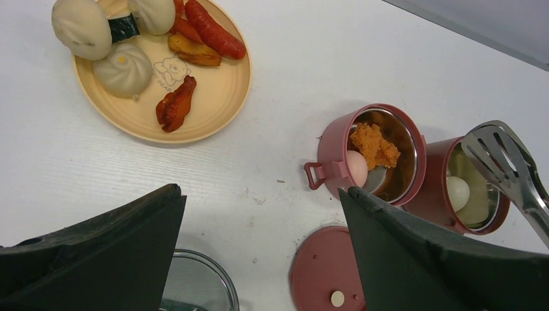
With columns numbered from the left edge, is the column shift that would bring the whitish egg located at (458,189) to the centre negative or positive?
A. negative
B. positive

A

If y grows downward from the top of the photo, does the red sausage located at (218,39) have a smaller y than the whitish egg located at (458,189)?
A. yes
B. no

A

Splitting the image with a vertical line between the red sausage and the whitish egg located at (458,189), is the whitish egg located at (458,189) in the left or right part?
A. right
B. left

A

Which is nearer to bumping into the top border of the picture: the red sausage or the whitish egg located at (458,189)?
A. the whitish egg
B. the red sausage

B

